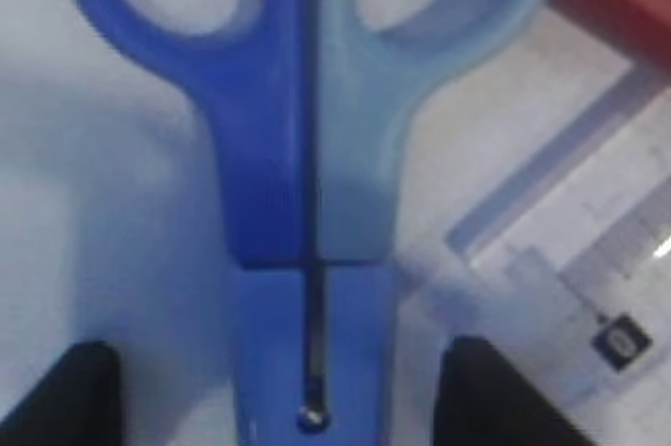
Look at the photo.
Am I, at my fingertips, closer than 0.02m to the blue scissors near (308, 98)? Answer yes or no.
no
